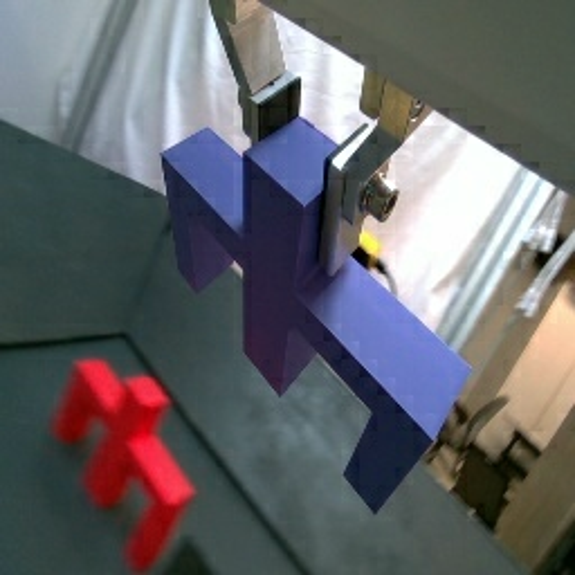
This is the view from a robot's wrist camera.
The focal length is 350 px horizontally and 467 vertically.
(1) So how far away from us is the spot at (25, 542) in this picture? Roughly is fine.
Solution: It's 29 centimetres away.
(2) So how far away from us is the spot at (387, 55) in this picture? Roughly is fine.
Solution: It's 7 centimetres away.
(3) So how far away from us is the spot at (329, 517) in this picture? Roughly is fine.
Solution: It's 48 centimetres away.
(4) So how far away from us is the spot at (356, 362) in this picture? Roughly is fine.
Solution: It's 13 centimetres away.
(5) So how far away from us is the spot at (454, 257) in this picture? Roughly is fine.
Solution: It's 63 centimetres away.
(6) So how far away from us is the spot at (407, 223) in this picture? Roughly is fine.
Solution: It's 66 centimetres away.
